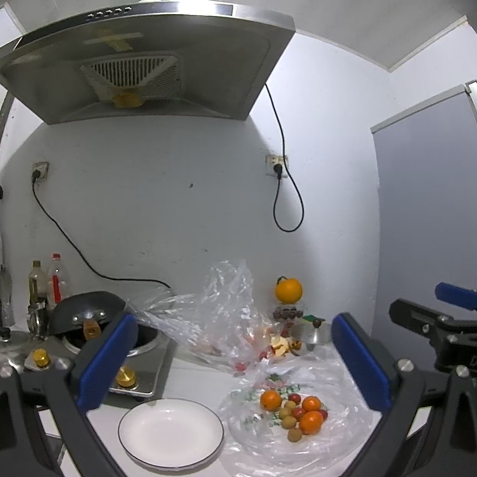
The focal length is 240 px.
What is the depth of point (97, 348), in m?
0.08
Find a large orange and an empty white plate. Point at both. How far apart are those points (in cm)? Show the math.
Large orange: at (288, 289), depth ≈ 77.7 cm
Empty white plate: at (171, 433), depth ≈ 30.6 cm
Gap in the image plane ≈ 35.0 cm
Depth gap = 77.7 − 30.6 = 47.1 cm
Total distance = √(gap in the image plane² + depth gap²) = √(35.0² + 47.1²) = 58.7 cm
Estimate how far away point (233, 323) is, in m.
0.58
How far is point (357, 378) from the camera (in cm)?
8.2
